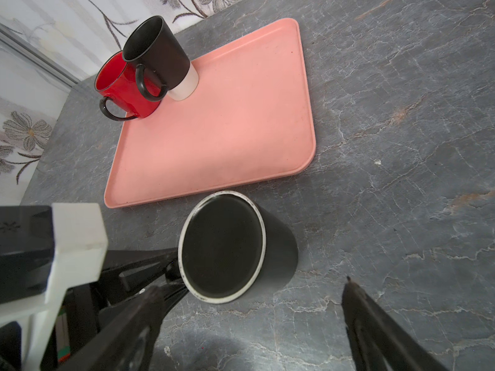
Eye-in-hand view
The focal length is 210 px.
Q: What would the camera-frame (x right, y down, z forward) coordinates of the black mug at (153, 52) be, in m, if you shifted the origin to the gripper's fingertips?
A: (-0.148, -0.231, 0.225)
